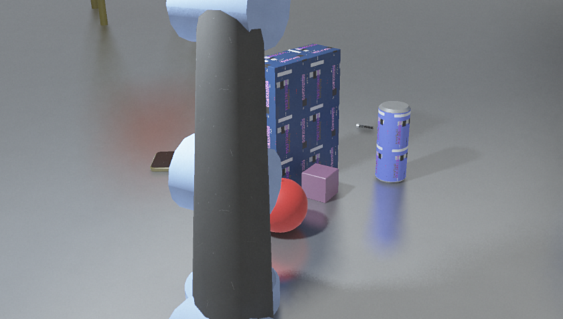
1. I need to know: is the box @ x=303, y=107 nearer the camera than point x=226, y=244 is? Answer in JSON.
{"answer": false}
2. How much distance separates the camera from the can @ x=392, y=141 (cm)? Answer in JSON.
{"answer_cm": 102.4}
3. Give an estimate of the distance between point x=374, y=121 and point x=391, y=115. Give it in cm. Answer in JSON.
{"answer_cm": 33.2}
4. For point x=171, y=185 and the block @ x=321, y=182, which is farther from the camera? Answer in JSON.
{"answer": "block @ x=321, y=182"}
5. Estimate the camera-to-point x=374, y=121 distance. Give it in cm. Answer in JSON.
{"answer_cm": 133.7}
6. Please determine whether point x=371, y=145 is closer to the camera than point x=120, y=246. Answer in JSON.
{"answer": false}
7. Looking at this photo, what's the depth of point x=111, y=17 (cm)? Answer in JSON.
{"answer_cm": 245.9}
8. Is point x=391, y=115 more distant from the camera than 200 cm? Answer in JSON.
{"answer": false}
